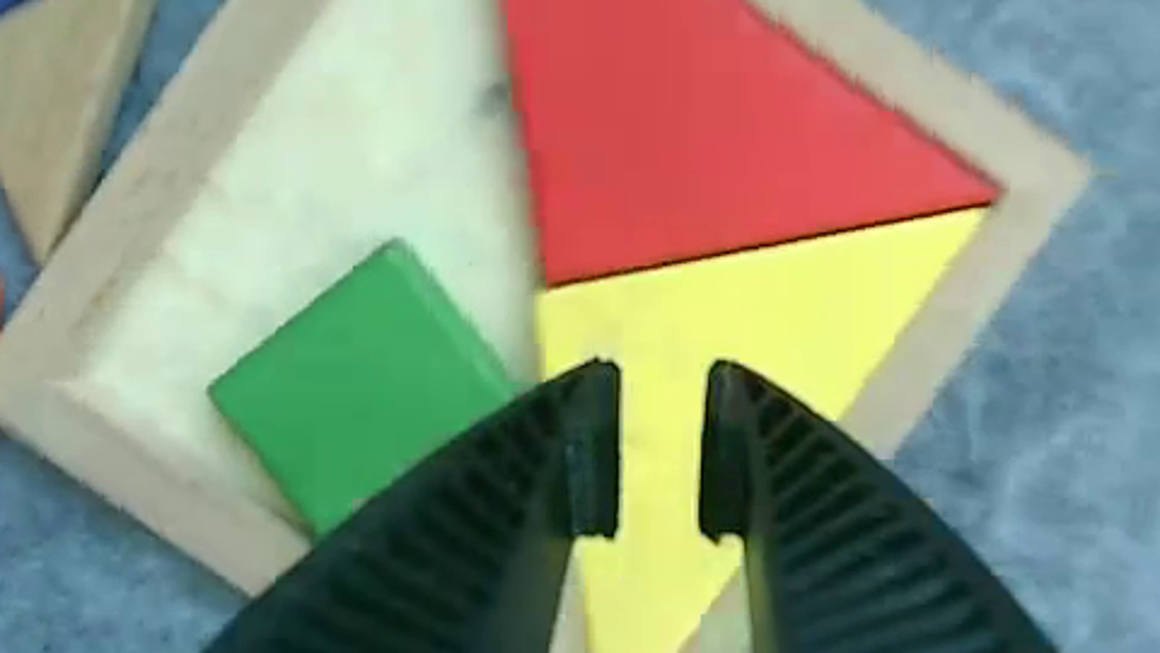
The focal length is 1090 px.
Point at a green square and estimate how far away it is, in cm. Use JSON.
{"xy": [380, 371], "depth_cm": 15.8}
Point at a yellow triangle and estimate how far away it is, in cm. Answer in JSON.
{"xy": [810, 310], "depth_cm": 16.0}
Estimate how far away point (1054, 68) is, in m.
0.169
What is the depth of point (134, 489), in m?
0.160
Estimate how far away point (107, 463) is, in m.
0.159
